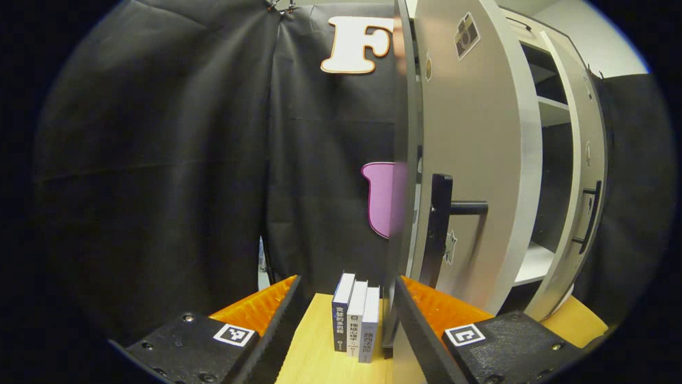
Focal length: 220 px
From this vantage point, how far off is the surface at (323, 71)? 638 millimetres.
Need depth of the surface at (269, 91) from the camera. 610 millimetres.
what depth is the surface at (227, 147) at 478 millimetres.
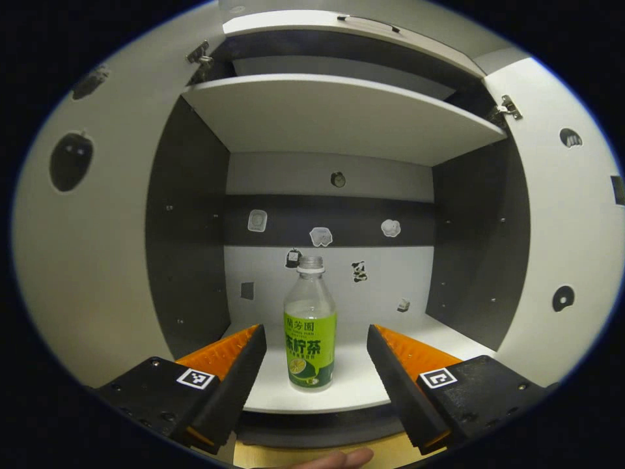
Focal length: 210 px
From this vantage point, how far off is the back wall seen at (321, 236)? 416 millimetres.
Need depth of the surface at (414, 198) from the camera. 435 millimetres.
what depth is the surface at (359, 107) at 234 millimetres.
